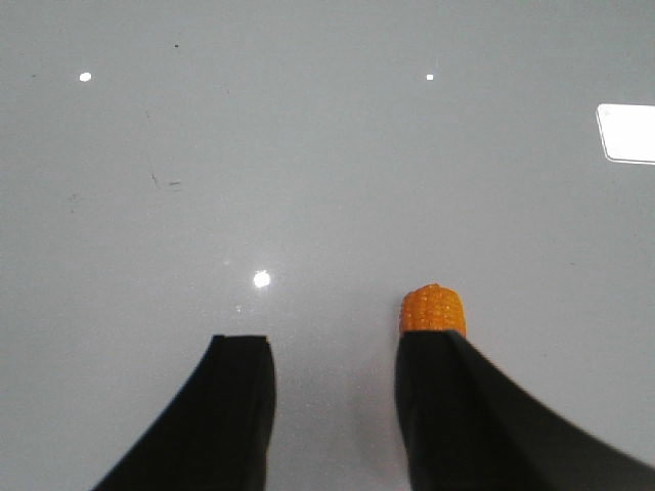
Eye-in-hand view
- depth of the surface at x=377, y=166 relative to the surface at x=517, y=418, how much more
Measure in m. Number only.
= 0.384
- What's the depth to the surface at x=164, y=104? Measure in m. Number only.
= 0.533
- Guess how far the surface at x=192, y=257 is from the lens. Measure in m. Number only.
= 0.418
- The surface at x=647, y=384 or the surface at x=499, y=277: which one is nearer the camera?
= surface at x=647, y=384
- The surface at x=197, y=180 — depth? Measure in m. Number only.
= 0.469
- Find the real distance, not the image one, between the surface at x=164, y=104 and the surface at x=517, y=418. Measure in m. Number only.
= 0.519
- What's the length of the vector from the surface at x=647, y=384 to the surface at x=197, y=180? Measure in m. Number only.
= 0.389
